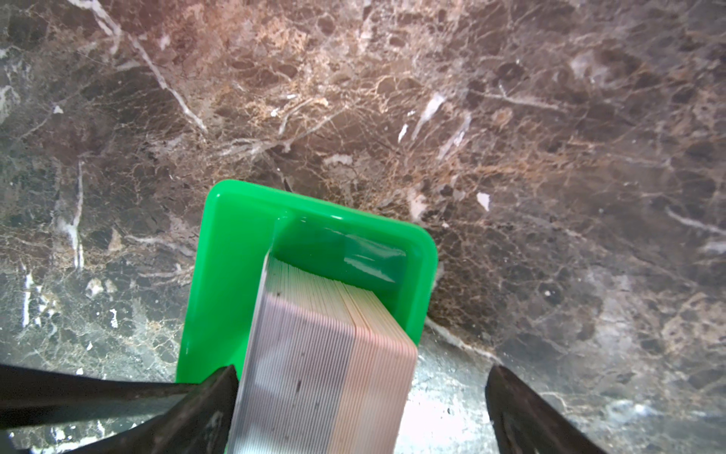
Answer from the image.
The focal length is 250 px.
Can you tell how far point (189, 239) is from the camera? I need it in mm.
158 mm

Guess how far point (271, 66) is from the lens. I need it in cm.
14.3 cm

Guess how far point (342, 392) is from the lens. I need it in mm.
84 mm

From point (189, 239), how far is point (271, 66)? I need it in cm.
10.9 cm

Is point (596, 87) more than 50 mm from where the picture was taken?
yes

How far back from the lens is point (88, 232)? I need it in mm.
177 mm

